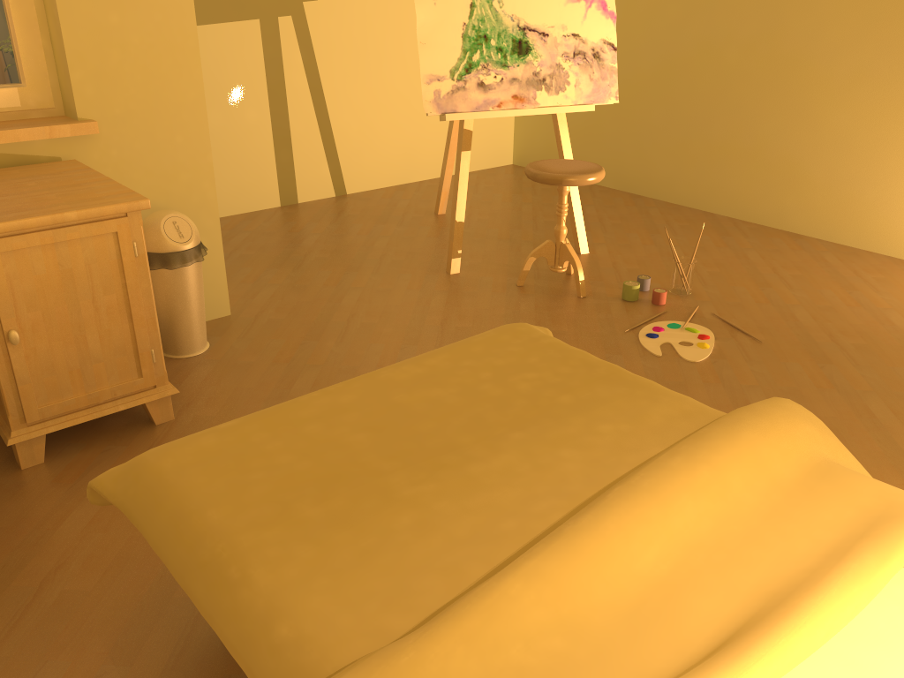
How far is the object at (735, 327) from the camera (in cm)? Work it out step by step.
Edge pixels: (712, 313), (761, 341)
Physical size ≈ 23.3 cm
Size in pixels = √((761 − 712)² + (341 − 313)²) = 56 px
Focal length ≈ 780 px
Depth = focal length × physical size / size in pixels = 780 × 23.3 / 56 = 324.5 cm
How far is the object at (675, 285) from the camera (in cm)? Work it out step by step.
Edge pixels: (690, 264), (690, 295)
Physical size ≈ 13.9 cm
Size in pixels = 295 − 264 = 31 px
Depth = focal length × physical size / size in pixels = 780 × 13.9 / 31 = 349.7 cm
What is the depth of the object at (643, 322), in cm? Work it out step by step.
Edge pixels: (625, 331), (665, 311)
Physical size ≈ 18.9 cm
Size in pixels = √((665 − 625)² + (331 − 311)²) = 45 px
Depth = focal length × physical size / size in pixels = 780 × 18.9 / 45 = 327.6 cm
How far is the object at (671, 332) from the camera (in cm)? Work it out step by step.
Edge pixels: (639, 332), (714, 345)
Physical size ≈ 30.2 cm
Size in pixels = √((714 − 639)² + (345 − 332)²) = 76 px
Depth = focal length × physical size / size in pixels = 780 × 30.2 / 76 = 309.9 cm
